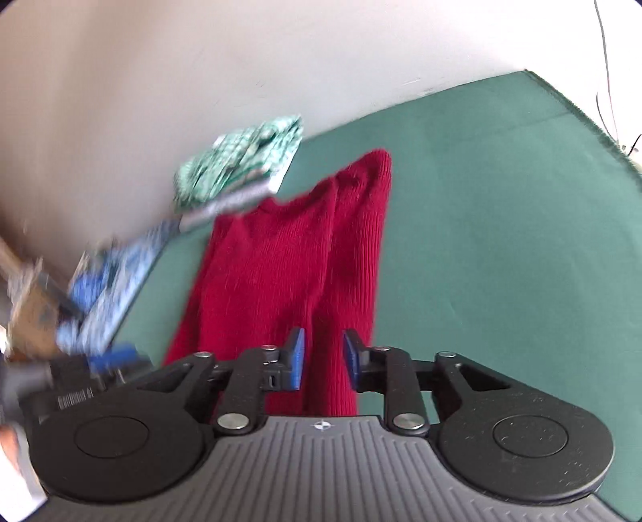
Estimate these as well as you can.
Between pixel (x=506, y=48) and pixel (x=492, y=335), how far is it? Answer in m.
0.444 meters
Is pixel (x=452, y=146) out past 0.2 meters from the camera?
Yes
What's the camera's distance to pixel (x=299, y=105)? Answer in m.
Pixel (x=299, y=105) sits about 0.465 meters away.
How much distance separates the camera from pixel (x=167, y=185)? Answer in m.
Approximately 0.686 meters.
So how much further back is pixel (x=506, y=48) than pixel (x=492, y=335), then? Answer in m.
Just about 0.120 meters.
